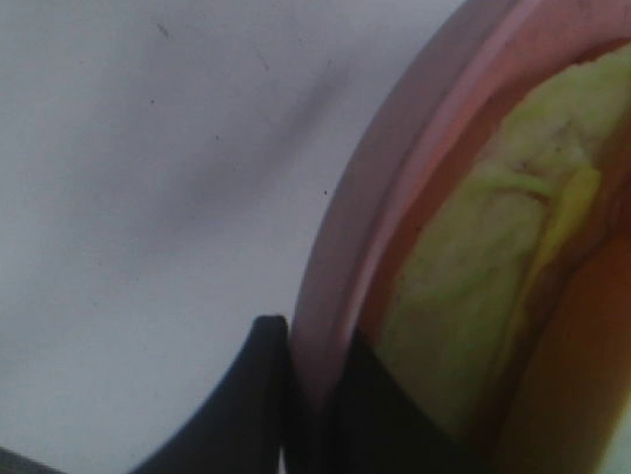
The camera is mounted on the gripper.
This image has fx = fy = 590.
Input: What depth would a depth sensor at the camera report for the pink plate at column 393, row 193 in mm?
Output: 82
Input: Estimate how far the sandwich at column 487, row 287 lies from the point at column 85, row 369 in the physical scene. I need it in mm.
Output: 181
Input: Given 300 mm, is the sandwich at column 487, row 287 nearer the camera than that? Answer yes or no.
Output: yes
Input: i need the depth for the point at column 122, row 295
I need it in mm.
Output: 238
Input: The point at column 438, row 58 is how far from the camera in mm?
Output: 87
